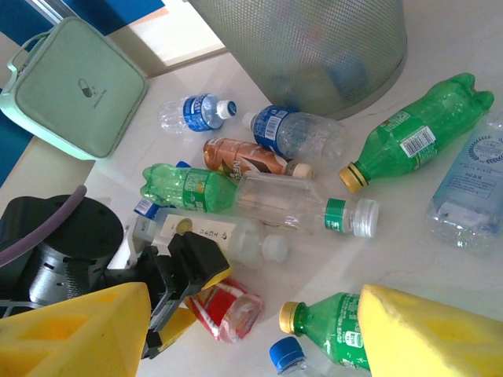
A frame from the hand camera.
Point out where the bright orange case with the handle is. The case with the handle is light green, not orange, and it is at the upper left.
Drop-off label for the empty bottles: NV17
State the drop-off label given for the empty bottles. NV17
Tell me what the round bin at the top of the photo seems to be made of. It seems to be made of silvery metal mesh.
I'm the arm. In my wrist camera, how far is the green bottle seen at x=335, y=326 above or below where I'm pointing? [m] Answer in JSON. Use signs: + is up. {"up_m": -0.15}
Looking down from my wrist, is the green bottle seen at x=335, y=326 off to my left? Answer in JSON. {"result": false}
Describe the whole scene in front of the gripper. Assorted bottles, some green and some clear, lie scattered on a pale surface. A mesh bin stands at the top, with a light green case at the upper left. Yellow gripper fingers reach in from the bottom corners, and a black mechanical device is on the left.
